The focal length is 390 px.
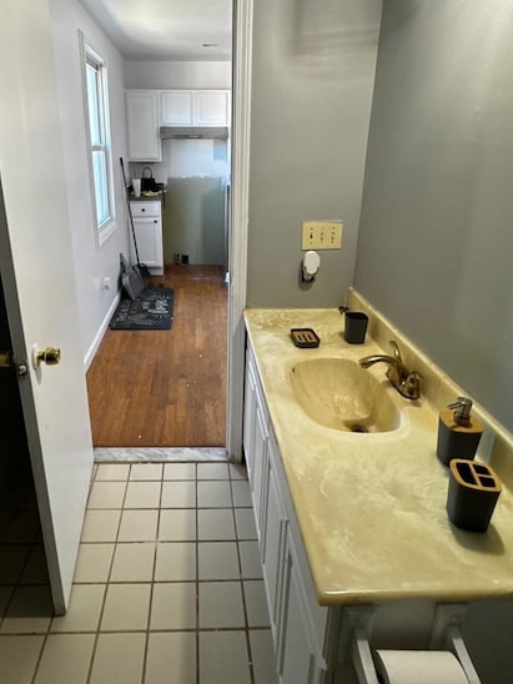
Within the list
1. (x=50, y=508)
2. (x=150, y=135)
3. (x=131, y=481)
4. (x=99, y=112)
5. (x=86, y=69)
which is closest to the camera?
(x=50, y=508)

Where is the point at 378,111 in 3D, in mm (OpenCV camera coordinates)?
(443, -854, 1373)

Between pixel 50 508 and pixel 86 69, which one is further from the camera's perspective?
pixel 86 69

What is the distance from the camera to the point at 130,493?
185 centimetres

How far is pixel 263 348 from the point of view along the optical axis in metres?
1.48

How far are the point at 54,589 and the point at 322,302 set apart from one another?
4.62 ft

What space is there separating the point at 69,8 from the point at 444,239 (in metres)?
2.67

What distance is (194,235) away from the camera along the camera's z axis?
16.1 feet

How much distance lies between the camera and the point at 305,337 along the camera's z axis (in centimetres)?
152

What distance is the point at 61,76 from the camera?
196cm

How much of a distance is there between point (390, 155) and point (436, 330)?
624 mm

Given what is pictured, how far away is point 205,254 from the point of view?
16.6 ft

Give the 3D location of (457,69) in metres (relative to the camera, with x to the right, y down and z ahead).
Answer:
(0.52, -0.72, 0.98)

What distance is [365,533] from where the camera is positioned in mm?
858

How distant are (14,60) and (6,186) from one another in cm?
36

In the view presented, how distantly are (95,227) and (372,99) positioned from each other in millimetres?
2296

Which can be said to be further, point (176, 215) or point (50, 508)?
point (176, 215)

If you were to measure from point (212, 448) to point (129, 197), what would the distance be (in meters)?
3.17

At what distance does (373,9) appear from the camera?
126 cm

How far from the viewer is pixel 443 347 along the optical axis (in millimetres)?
1177

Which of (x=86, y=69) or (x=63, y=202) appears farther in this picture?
(x=86, y=69)

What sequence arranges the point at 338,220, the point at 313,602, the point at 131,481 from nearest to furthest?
the point at 313,602 < the point at 338,220 < the point at 131,481

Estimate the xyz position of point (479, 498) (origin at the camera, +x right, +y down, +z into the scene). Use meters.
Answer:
(0.40, 0.27, 0.84)
